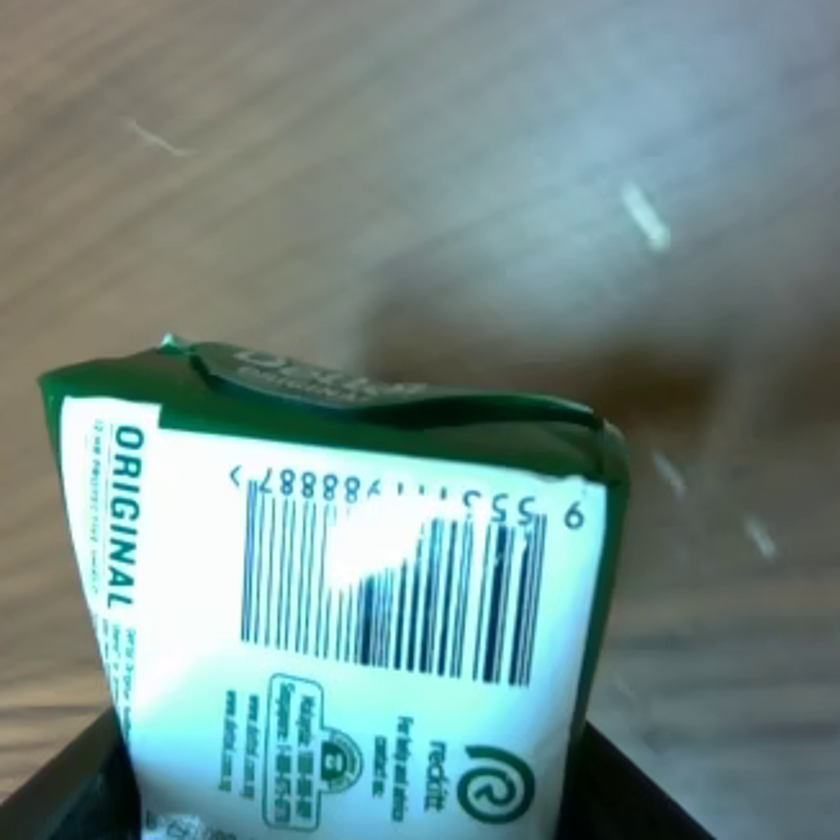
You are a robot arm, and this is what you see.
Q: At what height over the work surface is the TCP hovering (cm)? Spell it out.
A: Six centimetres
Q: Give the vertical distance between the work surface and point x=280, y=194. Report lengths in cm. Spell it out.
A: Zero centimetres
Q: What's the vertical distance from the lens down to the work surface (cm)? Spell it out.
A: Fourteen centimetres
